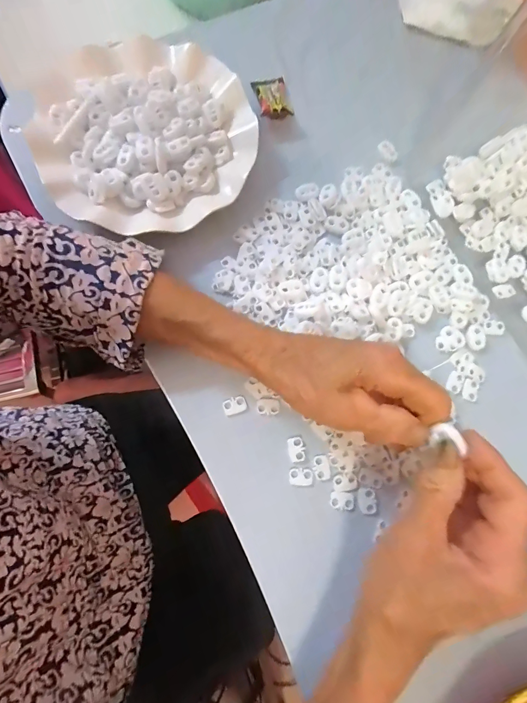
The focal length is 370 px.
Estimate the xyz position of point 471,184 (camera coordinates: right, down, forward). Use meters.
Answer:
(0.187, -0.150, 0.336)

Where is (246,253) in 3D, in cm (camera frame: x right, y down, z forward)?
(-1.4, -8.4, 32.2)

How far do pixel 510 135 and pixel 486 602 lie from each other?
375mm

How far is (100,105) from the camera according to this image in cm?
32.4

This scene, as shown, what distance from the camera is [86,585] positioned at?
0.304m

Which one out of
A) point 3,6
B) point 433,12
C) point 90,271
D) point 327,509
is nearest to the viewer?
point 90,271

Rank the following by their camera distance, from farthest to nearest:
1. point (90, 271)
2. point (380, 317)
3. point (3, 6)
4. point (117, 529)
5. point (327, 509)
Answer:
point (3, 6), point (117, 529), point (380, 317), point (327, 509), point (90, 271)

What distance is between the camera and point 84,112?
32.0 centimetres

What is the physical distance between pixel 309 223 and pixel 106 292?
0.183 meters

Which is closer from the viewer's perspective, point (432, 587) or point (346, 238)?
point (432, 587)

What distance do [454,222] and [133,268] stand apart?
277 millimetres

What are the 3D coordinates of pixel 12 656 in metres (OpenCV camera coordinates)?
(-0.144, 0.175, 0.215)

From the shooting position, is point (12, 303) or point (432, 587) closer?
point (432, 587)

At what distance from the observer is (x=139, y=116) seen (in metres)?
0.319

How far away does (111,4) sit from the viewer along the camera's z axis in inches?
20.60

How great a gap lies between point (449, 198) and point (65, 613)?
0.456 metres

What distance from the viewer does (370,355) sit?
0.724ft

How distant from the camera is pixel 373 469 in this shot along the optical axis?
290mm

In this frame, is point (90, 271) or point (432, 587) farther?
point (90, 271)

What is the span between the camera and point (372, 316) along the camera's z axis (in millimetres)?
310

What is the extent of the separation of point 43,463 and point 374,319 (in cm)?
31.7

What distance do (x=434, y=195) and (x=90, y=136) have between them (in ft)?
0.999

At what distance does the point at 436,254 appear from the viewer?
334 mm
